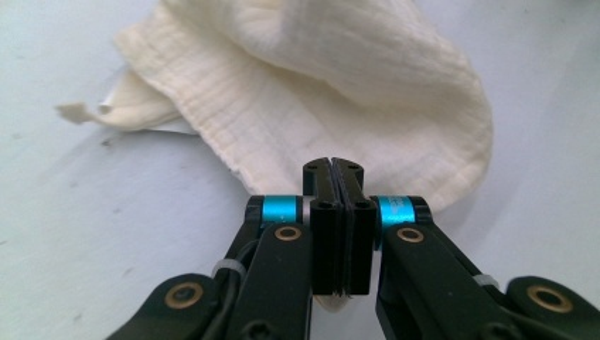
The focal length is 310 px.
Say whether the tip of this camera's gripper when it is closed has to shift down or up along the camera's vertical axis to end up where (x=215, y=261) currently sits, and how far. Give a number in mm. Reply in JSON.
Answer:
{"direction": "down", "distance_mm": 33}

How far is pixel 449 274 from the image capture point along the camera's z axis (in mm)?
59

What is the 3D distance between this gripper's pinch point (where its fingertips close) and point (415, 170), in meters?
0.037

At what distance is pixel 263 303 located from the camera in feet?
0.172

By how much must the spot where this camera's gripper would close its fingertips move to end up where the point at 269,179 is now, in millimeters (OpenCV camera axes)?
(-23, -3, 22)

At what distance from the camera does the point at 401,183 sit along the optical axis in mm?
120

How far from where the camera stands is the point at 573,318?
5.1cm

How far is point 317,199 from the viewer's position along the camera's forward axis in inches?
3.22

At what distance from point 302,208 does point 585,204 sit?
0.140 meters

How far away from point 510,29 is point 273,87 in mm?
156

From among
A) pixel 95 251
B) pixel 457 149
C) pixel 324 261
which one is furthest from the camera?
pixel 95 251

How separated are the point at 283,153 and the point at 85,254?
0.341 feet

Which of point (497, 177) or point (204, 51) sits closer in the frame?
point (497, 177)

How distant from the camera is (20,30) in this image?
0.743 feet

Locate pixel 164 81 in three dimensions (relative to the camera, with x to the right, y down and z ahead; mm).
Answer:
(-77, -50, 173)

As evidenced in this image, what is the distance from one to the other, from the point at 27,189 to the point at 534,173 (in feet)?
0.847

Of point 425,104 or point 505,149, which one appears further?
point 505,149

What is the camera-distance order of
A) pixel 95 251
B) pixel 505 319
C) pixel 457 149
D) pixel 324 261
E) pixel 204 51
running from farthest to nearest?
pixel 204 51, pixel 95 251, pixel 457 149, pixel 324 261, pixel 505 319

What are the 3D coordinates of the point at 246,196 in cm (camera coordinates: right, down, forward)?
(-2.6, 1.3, 14.8)

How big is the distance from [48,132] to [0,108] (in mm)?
44

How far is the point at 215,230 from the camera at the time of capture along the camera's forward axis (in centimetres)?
14.4

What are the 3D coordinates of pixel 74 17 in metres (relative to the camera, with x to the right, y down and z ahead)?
(-0.170, -0.115, 0.229)

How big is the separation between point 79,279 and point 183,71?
11.7 centimetres

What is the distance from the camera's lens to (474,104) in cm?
11.4

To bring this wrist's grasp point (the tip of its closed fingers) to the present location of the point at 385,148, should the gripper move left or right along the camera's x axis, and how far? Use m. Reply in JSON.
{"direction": "right", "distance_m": 0.027}

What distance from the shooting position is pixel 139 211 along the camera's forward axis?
0.496 feet

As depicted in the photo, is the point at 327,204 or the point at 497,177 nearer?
the point at 327,204
